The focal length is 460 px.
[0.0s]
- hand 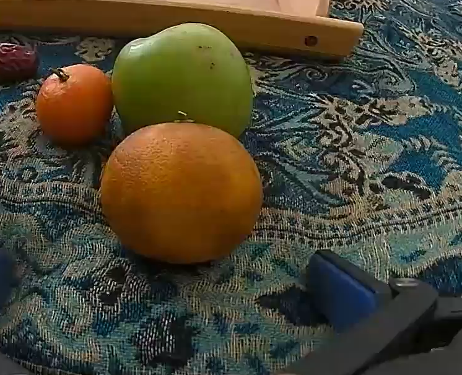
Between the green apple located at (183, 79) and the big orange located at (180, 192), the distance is 5.4 cm.
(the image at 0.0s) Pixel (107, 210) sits 13.4 cm from the camera.
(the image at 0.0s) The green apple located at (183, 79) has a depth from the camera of 16.1 cm.
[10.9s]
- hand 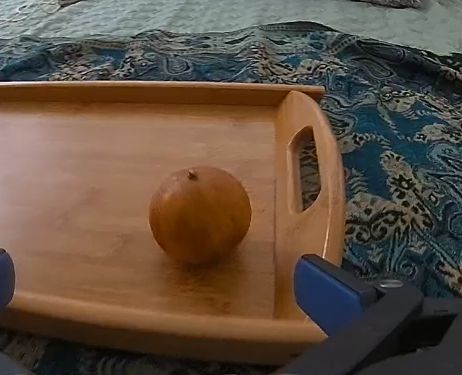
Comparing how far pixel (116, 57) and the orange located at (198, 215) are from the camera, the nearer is the orange located at (198, 215).
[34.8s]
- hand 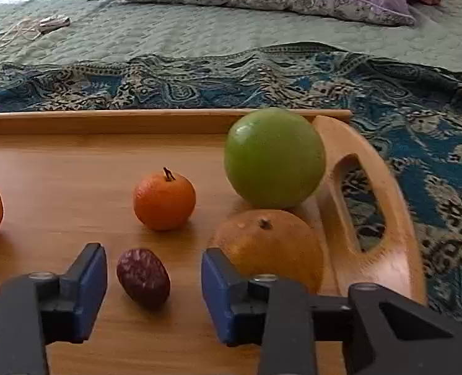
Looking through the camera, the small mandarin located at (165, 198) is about 23.7 cm away.
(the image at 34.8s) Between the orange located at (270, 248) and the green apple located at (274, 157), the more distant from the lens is the green apple.
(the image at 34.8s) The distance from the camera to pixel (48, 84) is 44.8 cm.
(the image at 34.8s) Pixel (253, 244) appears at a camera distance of 17.7 cm.
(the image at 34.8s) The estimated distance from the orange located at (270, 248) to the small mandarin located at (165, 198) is 8.0 cm.
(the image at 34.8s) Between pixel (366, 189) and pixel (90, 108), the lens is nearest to pixel (366, 189).
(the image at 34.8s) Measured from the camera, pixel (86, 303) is 9.8 cm away.
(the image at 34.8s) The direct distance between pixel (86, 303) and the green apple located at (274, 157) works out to 15.9 cm.
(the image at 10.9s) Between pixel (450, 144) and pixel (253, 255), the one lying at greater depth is pixel (450, 144).
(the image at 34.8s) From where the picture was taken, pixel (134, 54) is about 58.2 cm away.
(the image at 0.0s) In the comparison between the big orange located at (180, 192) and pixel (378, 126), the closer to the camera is the big orange located at (180, 192).
